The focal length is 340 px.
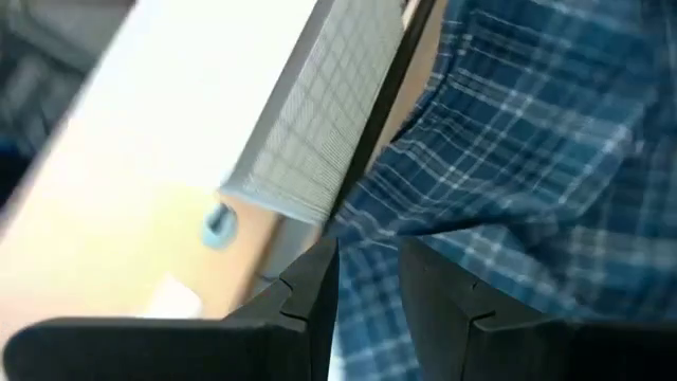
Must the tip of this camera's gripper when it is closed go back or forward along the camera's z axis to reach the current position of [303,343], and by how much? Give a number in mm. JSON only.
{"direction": "back", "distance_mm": 59}

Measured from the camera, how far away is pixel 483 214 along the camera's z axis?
13.29 inches

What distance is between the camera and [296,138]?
0.353 metres

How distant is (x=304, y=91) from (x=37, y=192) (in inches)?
33.78

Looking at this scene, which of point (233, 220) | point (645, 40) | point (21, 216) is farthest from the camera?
point (21, 216)

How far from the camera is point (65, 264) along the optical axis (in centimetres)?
69.7

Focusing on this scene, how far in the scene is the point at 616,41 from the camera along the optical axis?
0.997 ft

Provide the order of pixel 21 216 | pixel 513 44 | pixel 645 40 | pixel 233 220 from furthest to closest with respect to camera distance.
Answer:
pixel 21 216 → pixel 233 220 → pixel 513 44 → pixel 645 40

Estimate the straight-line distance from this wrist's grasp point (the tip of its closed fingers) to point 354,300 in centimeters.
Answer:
21.7

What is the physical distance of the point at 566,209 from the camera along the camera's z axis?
12.27 inches

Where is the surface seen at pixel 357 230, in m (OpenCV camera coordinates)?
(0.017, 0.038, 0.353)

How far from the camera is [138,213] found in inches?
25.59

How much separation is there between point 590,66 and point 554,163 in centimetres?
9.6

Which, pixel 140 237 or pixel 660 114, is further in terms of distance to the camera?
pixel 140 237

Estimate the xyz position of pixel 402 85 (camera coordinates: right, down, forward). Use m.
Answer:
(0.092, -0.162, 0.510)

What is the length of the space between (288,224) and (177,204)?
0.236 metres

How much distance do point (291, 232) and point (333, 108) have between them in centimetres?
20.1

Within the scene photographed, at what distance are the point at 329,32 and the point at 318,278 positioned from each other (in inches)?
12.87

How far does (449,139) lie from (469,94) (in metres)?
0.054

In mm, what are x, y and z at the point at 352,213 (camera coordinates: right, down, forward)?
(13, 22, 384)

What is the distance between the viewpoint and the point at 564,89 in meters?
0.332

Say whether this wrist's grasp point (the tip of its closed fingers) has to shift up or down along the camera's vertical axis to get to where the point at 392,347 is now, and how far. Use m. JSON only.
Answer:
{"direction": "down", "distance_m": 0.114}

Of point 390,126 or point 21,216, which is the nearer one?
point 390,126

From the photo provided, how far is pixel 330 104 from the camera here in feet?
1.280

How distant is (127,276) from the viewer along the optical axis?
610 mm

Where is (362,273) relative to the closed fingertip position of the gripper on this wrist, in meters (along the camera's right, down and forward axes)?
(0.009, 0.054, 0.205)

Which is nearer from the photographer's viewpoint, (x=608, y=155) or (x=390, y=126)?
(x=608, y=155)
